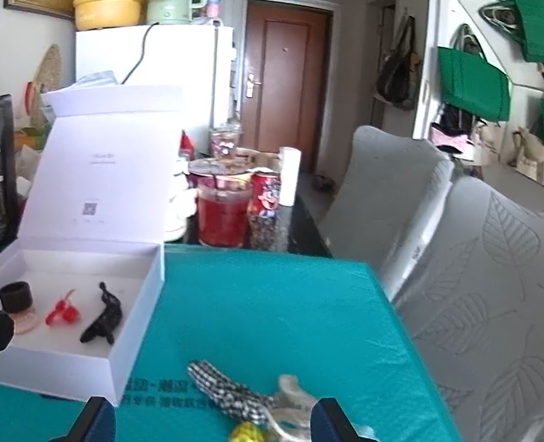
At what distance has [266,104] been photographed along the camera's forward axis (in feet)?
13.209

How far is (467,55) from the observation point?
1660 mm

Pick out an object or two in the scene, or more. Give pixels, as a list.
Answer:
- clear clips [290, 424]

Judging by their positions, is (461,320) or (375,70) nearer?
(461,320)

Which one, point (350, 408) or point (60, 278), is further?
point (60, 278)

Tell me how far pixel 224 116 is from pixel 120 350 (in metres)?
1.017

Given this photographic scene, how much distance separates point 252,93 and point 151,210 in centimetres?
375.1

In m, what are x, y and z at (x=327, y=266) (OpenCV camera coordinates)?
(0.084, 0.066, 0.549)

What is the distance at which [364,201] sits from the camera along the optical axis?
1001mm

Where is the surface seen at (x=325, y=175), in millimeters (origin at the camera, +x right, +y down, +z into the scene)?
(577, -504, 3976)

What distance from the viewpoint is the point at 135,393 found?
299mm

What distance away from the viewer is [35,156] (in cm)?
57.6

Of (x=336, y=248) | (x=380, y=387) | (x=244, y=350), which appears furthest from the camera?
(x=336, y=248)

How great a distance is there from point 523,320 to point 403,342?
0.194 m

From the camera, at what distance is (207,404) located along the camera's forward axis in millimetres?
302

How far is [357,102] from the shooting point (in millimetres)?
3241

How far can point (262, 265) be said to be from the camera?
0.539m

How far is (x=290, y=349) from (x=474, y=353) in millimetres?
290
